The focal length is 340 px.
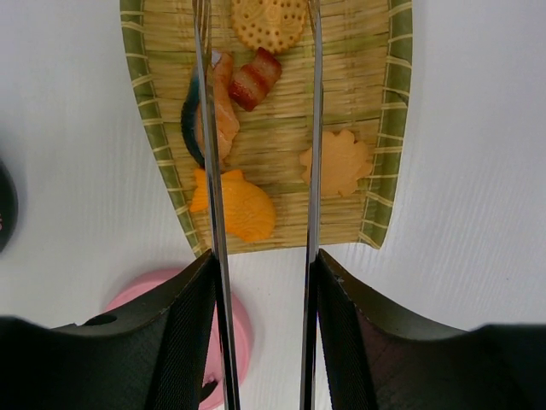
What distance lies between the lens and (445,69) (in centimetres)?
22.6

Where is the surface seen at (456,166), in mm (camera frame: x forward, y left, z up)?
(240, -133, 30)

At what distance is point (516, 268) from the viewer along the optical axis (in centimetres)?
25.7

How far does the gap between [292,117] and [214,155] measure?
59 millimetres

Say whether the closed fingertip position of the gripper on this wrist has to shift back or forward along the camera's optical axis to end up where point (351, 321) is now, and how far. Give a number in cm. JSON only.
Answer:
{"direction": "back", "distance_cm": 7.0}

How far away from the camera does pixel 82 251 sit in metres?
0.262

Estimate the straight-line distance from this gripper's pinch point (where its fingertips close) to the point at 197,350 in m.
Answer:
0.056

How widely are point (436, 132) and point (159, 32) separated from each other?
196mm

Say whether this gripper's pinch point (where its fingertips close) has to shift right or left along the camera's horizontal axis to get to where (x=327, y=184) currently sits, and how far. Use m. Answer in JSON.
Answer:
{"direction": "right", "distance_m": 0.038}

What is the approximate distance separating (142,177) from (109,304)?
0.100 meters

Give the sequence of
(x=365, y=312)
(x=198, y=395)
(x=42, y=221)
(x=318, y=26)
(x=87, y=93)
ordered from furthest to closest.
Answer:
(x=42, y=221)
(x=87, y=93)
(x=318, y=26)
(x=198, y=395)
(x=365, y=312)

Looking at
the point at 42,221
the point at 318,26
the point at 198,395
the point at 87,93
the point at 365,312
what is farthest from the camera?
the point at 42,221

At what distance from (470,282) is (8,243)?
1.201 ft

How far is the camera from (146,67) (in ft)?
0.660

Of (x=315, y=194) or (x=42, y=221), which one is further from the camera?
(x=42, y=221)

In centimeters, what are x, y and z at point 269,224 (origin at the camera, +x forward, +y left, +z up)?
(21.2, 0.2, -1.0)

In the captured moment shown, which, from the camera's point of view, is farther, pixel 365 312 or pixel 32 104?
pixel 32 104

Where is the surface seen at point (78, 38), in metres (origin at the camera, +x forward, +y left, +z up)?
(0.226, 0.133, 0.116)

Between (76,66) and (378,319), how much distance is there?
0.255m

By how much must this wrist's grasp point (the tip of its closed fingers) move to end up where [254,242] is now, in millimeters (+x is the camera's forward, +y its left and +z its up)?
(81, 9, -3)

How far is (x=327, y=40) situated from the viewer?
8.40 inches

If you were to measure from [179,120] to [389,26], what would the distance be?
140 millimetres

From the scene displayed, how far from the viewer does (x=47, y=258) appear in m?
0.264

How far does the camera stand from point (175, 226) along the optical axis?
0.840ft

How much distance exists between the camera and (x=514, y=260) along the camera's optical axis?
25.6 centimetres

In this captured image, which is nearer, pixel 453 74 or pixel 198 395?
pixel 198 395

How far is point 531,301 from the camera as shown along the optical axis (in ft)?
0.863
